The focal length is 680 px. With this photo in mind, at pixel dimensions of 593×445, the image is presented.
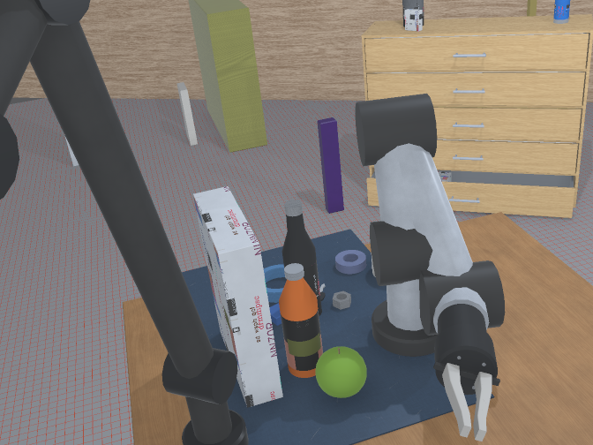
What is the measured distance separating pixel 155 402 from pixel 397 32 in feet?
7.03

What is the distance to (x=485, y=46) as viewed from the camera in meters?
2.70

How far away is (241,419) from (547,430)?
443 mm

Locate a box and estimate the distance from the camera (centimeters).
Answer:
(239, 293), 97.5 centimeters

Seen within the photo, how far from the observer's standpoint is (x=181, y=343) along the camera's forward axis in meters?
0.86

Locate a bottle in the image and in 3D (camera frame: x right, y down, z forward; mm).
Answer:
(300, 323), at (6, 159, 1067)

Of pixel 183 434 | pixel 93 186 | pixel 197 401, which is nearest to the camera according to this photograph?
pixel 93 186

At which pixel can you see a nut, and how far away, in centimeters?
[341,300], 127.1 centimeters

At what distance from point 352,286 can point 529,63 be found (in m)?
1.73

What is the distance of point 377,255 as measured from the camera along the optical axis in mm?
1083

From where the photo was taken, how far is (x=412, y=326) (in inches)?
44.85

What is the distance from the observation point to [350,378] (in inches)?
40.56

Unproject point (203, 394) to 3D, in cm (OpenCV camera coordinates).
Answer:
(-12.4, 22.9, 90.2)

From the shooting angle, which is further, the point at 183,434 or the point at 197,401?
the point at 183,434

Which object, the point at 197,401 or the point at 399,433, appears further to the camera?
the point at 399,433

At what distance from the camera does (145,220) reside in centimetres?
74.1

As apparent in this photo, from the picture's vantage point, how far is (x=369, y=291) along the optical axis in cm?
131.6

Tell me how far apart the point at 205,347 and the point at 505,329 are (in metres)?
0.56

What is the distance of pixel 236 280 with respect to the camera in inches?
37.94

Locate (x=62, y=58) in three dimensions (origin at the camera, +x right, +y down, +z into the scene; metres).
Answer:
(-0.212, -0.148, 0.610)
